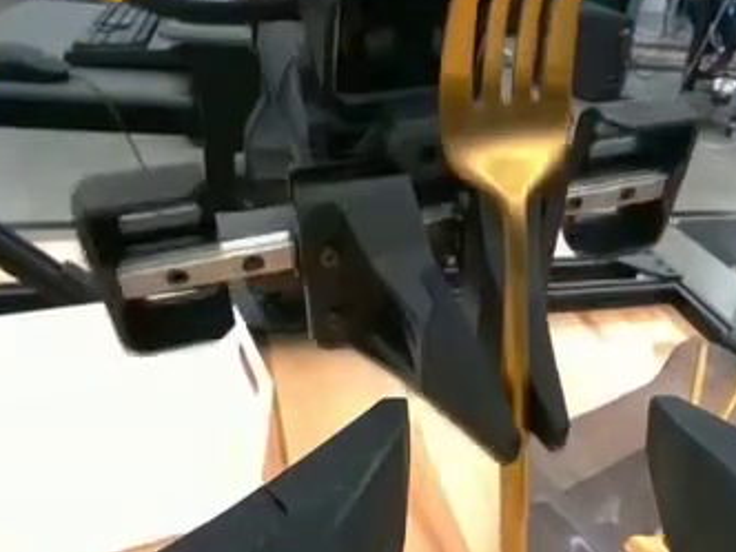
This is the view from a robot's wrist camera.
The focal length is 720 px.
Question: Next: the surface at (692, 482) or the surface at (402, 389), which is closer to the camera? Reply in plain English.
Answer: The surface at (692, 482).

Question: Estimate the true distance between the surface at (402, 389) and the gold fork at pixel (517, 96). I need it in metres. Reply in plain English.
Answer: It's about 0.411 metres.

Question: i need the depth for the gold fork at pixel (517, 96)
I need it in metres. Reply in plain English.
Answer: 0.148 metres, roughly.

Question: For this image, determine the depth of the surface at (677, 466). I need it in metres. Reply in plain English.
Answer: It's about 0.090 metres away.

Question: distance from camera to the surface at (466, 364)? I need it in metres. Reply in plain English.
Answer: Close to 0.167 metres.

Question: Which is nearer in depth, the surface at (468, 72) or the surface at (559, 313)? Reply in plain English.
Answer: Looks like the surface at (468, 72).

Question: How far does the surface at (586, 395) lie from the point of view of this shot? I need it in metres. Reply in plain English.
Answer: Close to 0.543 metres.

